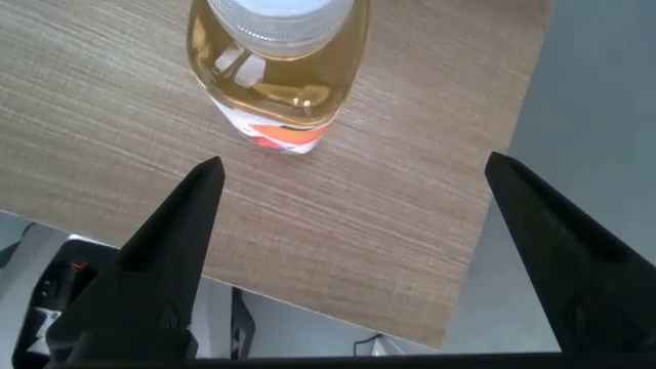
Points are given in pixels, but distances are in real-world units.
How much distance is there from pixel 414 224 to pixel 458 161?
0.220 ft

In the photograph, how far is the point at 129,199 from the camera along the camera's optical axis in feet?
0.762

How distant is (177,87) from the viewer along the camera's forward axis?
238 mm

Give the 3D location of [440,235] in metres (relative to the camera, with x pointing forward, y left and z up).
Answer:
(0.280, -0.094, -0.044)

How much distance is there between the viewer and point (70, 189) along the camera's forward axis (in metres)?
0.226

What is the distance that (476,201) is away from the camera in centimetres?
28.9

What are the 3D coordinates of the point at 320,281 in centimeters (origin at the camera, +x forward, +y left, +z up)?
(25.9, 0.5, -7.7)

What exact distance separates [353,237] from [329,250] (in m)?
0.021

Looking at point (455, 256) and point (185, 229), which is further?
point (455, 256)

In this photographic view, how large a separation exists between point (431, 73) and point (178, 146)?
0.672ft

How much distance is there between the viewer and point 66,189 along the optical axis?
22.6 cm

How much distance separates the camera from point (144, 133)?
0.767 ft

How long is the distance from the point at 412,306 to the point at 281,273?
113 millimetres

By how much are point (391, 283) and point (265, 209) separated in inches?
4.61

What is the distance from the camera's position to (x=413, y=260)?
10.81 inches

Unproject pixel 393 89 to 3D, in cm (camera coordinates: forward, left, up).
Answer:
(27.2, -5.4, 7.5)

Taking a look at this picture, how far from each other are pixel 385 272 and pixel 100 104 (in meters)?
0.242

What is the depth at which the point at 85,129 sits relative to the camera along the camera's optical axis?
228mm

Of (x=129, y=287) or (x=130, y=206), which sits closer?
(x=129, y=287)

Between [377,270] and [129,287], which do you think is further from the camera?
[377,270]

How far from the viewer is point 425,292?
279mm
